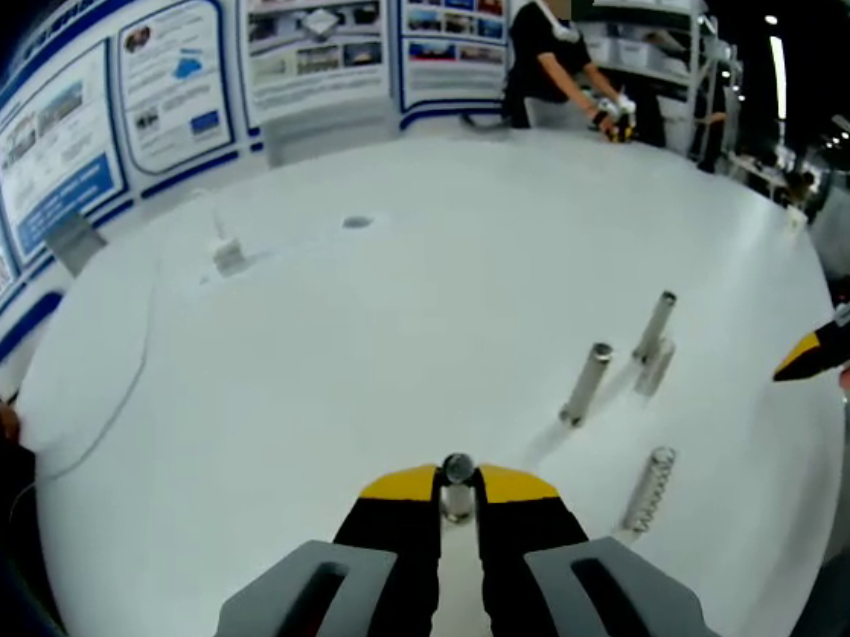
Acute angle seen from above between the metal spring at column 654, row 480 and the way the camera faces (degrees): 45
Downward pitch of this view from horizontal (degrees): 41
